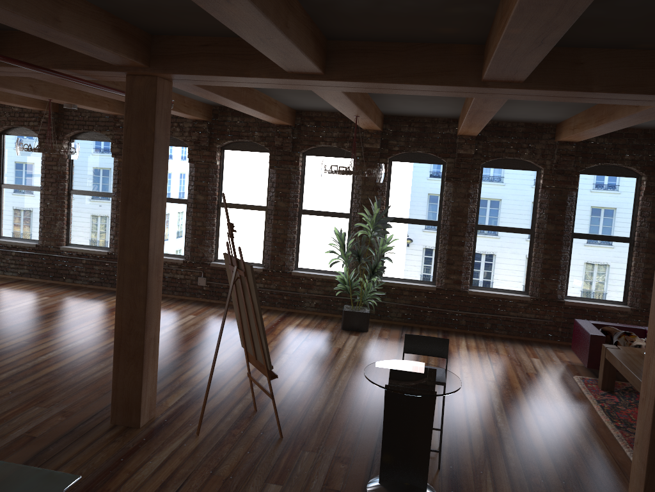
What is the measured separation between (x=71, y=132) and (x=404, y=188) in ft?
19.8

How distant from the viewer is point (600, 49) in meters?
4.01

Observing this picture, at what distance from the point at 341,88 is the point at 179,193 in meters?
6.14

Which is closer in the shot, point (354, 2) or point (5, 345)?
point (354, 2)

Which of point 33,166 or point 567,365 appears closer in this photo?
point 567,365

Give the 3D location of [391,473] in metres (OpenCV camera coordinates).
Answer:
(0.48, 1.91, 4.27)

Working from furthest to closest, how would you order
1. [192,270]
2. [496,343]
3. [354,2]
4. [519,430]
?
[192,270]
[496,343]
[519,430]
[354,2]

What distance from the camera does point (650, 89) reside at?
3966 millimetres

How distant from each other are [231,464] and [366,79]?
3.21 m

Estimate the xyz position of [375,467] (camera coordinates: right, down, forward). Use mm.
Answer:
(397, 2032, 4659)

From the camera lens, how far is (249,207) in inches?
389

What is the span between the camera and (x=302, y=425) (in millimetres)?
5344

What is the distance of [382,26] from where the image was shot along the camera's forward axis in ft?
12.7

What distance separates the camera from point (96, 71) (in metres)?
4.78

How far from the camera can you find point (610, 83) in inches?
158

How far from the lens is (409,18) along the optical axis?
11.9 feet

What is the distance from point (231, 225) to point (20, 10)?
2.30 meters

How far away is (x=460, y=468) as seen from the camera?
474 cm

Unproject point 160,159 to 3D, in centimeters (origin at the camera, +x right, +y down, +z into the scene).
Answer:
(-146, -52, 497)

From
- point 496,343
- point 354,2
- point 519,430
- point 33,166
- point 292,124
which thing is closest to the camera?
point 354,2

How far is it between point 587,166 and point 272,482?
6742 millimetres

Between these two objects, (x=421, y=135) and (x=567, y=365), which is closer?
(x=567, y=365)

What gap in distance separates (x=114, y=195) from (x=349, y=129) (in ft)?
14.5
